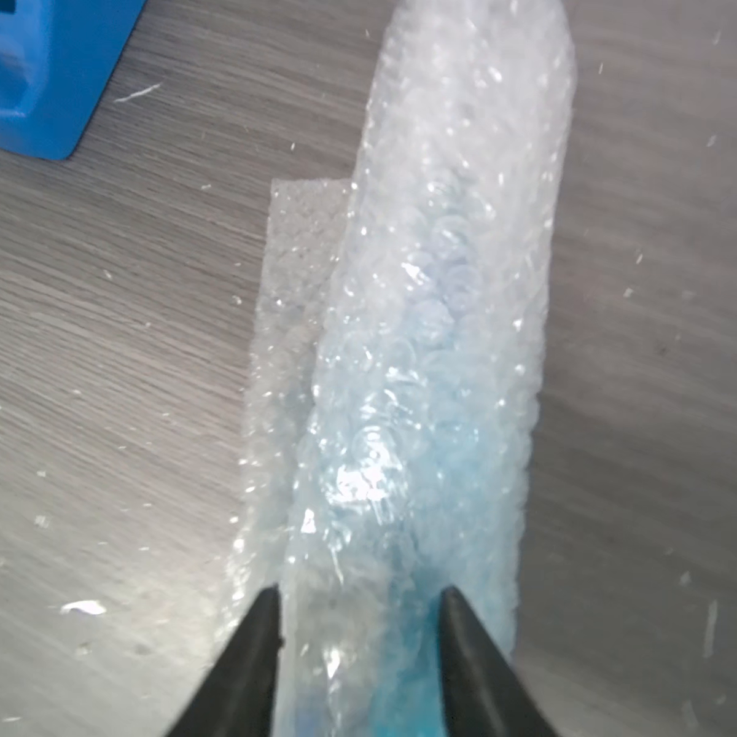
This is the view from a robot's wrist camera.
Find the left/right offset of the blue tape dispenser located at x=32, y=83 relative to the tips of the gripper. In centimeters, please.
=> 13.9 centimetres to the left
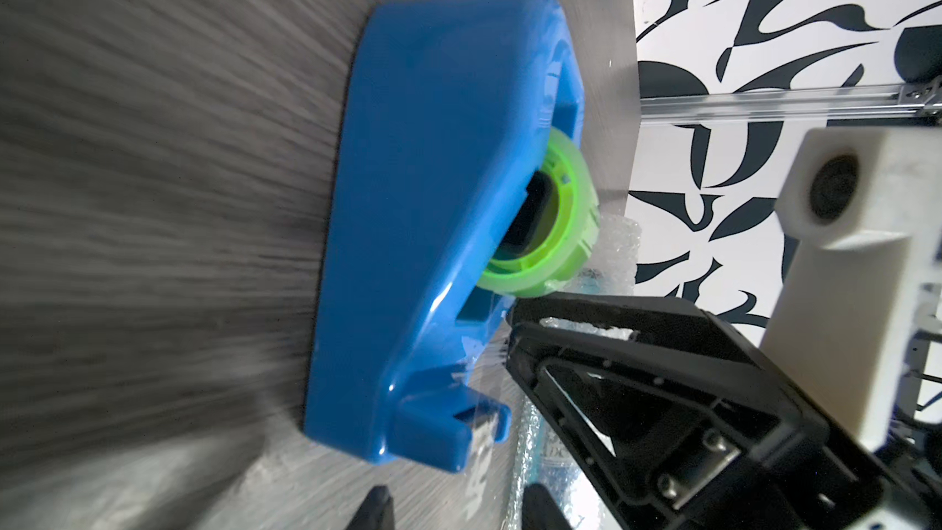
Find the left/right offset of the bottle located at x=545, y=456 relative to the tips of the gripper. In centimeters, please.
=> 7.5 centimetres to the right
